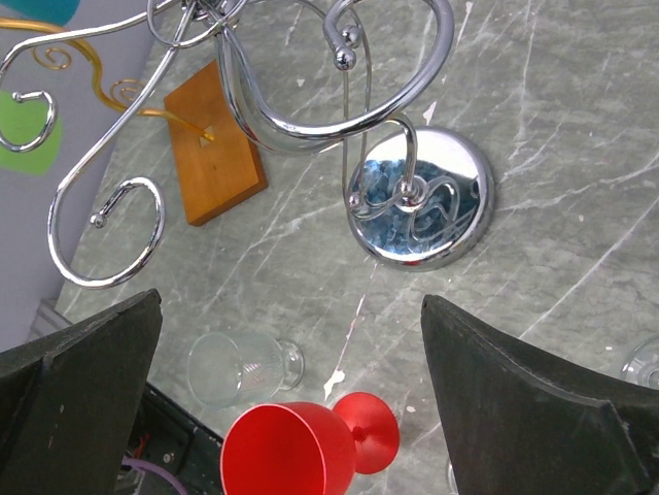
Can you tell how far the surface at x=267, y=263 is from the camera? 529 millimetres.
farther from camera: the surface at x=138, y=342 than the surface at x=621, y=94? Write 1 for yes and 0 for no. 0
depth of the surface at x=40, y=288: 711 millimetres.
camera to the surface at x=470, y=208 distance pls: 416 millimetres.
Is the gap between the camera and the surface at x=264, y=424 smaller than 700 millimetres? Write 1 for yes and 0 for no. 1
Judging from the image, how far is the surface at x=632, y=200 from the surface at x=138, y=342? 398 millimetres.
